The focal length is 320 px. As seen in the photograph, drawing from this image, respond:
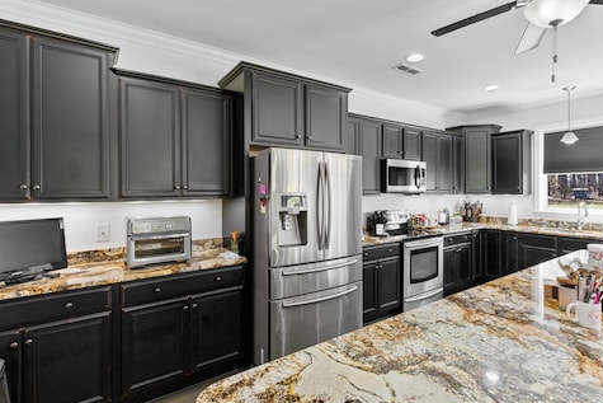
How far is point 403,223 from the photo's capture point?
13.8ft

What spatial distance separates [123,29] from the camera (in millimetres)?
2826

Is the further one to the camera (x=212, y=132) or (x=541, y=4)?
(x=212, y=132)

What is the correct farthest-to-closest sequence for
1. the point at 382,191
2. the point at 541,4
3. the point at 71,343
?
1. the point at 382,191
2. the point at 71,343
3. the point at 541,4

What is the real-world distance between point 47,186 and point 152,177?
64cm

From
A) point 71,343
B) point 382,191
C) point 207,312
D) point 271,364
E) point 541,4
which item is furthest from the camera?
point 382,191

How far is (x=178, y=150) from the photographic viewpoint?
2818 millimetres

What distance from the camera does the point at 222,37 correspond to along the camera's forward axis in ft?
9.64

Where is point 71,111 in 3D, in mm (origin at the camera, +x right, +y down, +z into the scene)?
(-1564, -631, 2404)

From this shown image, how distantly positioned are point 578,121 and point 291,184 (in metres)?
4.42

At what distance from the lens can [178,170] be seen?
9.26 feet

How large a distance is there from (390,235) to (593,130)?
10.9 feet

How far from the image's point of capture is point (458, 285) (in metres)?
4.51

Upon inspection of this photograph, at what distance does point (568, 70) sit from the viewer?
3.34 meters

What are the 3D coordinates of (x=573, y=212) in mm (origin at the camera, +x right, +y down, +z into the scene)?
(3943, 164, 4308)

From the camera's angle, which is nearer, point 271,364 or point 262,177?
point 271,364

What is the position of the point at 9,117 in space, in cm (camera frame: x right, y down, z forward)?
(-180, -53, 222)

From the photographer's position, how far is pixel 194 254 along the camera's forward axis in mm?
2964

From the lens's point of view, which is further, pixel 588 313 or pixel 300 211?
pixel 300 211

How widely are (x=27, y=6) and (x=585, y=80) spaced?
18.5 feet

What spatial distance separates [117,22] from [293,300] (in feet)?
8.81

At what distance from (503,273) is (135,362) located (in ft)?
15.0

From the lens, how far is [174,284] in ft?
8.14
